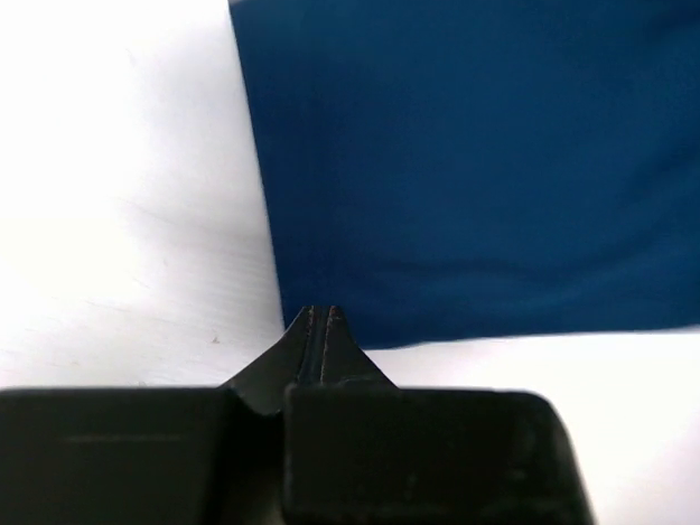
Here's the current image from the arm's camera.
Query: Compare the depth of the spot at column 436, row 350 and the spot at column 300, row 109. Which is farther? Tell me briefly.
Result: The spot at column 436, row 350.
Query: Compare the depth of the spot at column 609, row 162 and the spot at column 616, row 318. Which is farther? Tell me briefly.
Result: The spot at column 616, row 318.
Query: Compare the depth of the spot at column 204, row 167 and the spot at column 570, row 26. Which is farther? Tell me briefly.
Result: The spot at column 204, row 167.
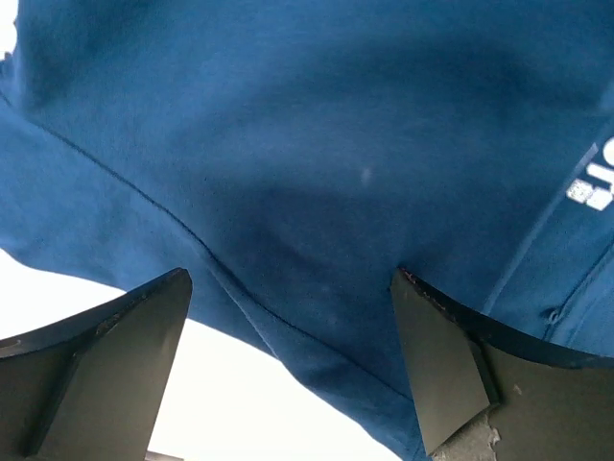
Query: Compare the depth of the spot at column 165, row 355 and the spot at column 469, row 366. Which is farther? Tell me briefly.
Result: The spot at column 165, row 355.
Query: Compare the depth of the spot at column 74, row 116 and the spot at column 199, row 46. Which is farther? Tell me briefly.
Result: The spot at column 74, row 116.
